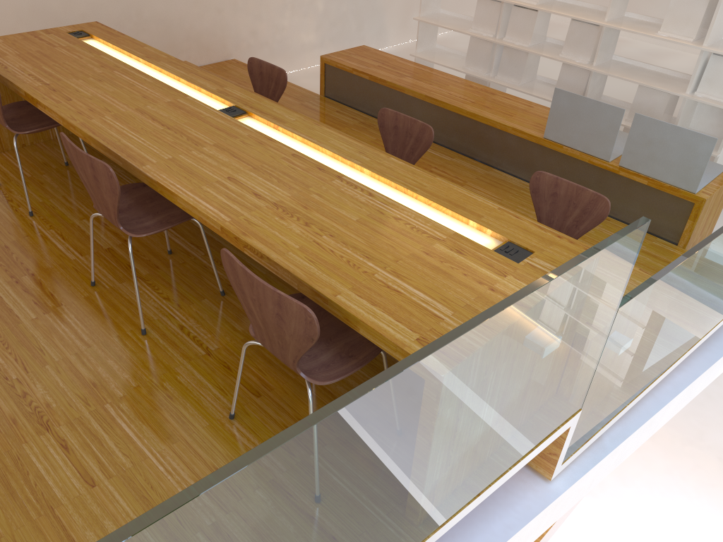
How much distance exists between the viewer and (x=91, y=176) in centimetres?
212

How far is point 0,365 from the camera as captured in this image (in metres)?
2.22

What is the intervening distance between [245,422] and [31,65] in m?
2.10

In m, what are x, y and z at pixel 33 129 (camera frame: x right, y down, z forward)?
(-1.54, -0.67, 2.95)

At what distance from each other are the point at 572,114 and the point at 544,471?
2332 millimetres

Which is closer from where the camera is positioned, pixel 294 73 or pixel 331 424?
pixel 331 424

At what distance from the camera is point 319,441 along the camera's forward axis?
1127mm

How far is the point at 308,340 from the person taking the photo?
5.06 feet

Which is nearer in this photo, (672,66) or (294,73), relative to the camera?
(294,73)

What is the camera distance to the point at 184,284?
2.65m

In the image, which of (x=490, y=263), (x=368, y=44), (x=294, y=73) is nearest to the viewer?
(x=490, y=263)

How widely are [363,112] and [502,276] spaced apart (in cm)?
365

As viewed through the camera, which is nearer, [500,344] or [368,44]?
[500,344]

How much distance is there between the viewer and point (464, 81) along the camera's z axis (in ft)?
16.0

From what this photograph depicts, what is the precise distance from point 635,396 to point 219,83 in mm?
2310

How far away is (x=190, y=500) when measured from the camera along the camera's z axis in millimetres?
960

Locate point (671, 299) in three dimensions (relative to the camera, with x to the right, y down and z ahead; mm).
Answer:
(1134, 105, 2289)

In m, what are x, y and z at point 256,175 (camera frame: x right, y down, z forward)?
(-0.37, -0.33, 2.19)

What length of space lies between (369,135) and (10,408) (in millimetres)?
3322

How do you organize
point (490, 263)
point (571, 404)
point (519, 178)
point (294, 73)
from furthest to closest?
point (294, 73)
point (519, 178)
point (571, 404)
point (490, 263)

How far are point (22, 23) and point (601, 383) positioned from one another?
473 centimetres

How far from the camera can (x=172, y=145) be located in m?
2.35

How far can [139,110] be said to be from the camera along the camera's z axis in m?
2.61
